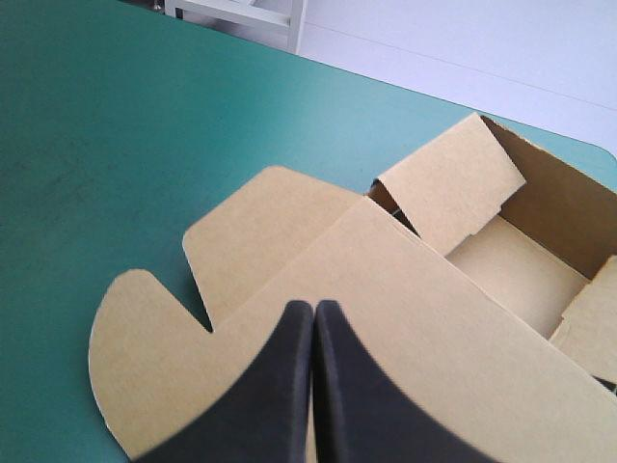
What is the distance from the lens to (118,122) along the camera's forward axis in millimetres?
576

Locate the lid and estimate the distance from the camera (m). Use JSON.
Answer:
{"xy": [386, 290], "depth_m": 0.380}

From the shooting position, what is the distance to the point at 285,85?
0.684 meters

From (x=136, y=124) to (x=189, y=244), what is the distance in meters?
0.223

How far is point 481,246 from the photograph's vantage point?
0.545m

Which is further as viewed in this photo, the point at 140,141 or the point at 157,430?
the point at 140,141

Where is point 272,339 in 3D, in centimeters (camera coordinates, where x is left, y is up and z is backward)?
(0.7, -2.7, -9.7)

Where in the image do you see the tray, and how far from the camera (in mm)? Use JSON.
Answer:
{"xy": [501, 255], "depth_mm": 543}

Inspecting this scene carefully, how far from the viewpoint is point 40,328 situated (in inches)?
15.79

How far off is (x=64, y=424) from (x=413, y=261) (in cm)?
29.4

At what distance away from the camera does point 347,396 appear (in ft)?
0.252

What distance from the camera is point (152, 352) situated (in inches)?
14.96

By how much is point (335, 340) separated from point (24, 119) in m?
0.578

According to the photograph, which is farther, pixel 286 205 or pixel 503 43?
pixel 503 43

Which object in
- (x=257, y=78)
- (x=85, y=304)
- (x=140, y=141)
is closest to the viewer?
(x=85, y=304)

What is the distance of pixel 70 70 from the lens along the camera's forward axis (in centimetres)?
62.2

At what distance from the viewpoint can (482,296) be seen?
0.374 metres

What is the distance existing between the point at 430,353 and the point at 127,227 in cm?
31.3

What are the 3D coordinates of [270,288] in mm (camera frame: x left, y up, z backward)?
(30, -66, -390)
